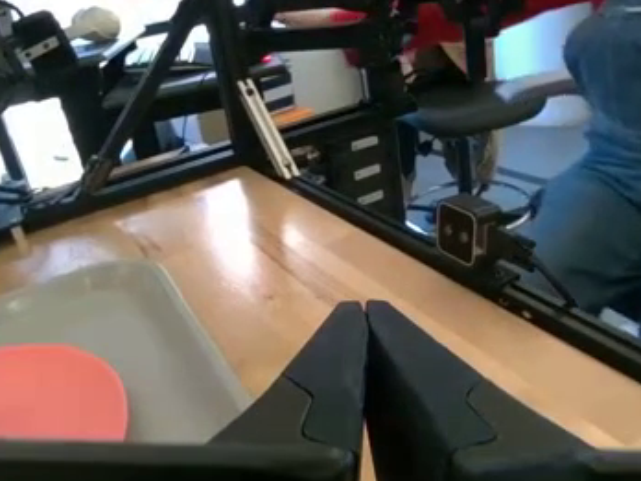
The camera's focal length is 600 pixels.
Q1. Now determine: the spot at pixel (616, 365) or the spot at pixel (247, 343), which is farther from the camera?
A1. the spot at pixel (247, 343)

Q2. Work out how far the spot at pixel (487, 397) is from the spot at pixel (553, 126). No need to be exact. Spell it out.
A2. three thousand one hundred forty-nine millimetres

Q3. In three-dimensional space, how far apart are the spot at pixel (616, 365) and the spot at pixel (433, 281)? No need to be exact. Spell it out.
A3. one hundred forty-eight millimetres

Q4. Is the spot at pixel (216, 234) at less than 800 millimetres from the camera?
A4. yes

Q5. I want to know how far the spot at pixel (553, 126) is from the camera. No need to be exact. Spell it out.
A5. two thousand nine hundred fifty-two millimetres

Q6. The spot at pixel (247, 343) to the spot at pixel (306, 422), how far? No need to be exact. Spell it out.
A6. three hundred eighty-four millimetres

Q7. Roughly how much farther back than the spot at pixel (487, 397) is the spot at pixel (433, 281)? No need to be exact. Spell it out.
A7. four hundred nine millimetres

